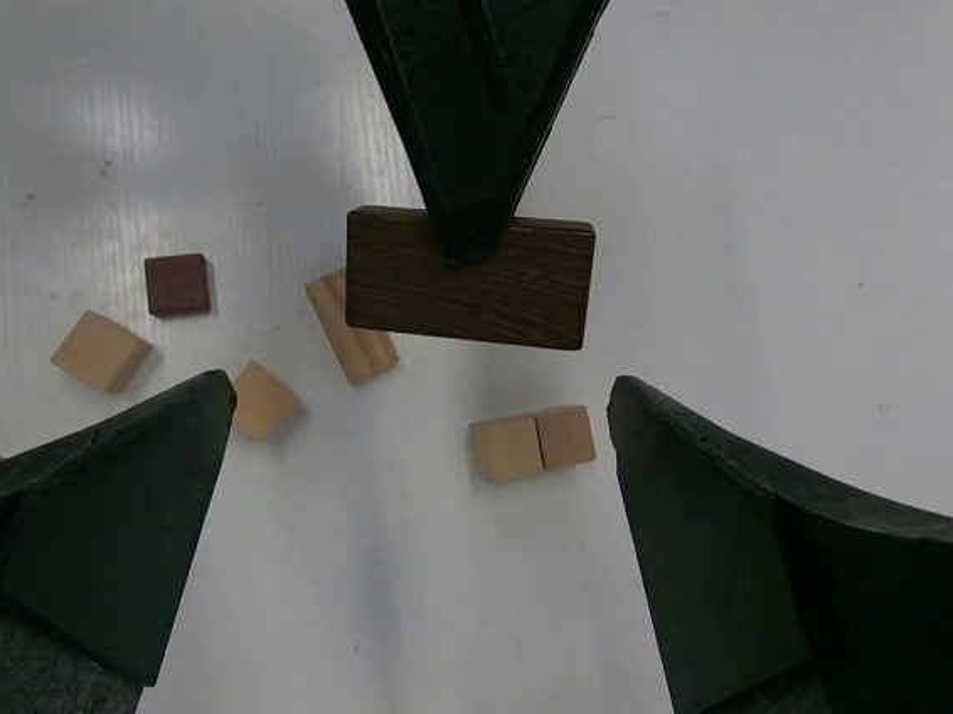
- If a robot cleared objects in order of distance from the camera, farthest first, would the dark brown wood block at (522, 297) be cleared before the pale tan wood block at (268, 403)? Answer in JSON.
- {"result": "no"}
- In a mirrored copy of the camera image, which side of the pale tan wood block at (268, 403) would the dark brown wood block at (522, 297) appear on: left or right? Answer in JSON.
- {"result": "left"}
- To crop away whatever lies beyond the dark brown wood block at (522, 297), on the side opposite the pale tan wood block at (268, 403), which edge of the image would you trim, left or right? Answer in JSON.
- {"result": "right"}
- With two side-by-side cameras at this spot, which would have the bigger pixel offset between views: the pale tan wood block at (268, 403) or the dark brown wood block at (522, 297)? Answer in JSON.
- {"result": "the dark brown wood block"}
